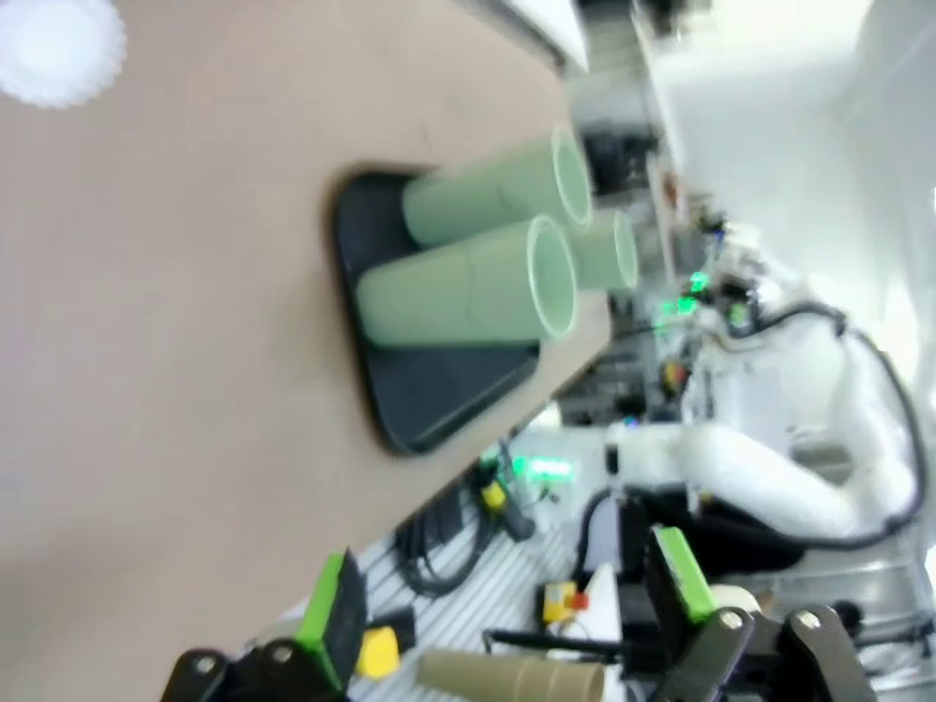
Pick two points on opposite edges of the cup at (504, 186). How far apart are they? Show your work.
Physical span ≈ 17.4 cm
Edge pixels: (403, 199), (589, 176)
Span in the image = √((589 - 403)² + (199 - 176)²) = 187 px
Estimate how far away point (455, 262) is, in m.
0.368
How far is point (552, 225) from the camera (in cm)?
37.8
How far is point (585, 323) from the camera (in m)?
0.926
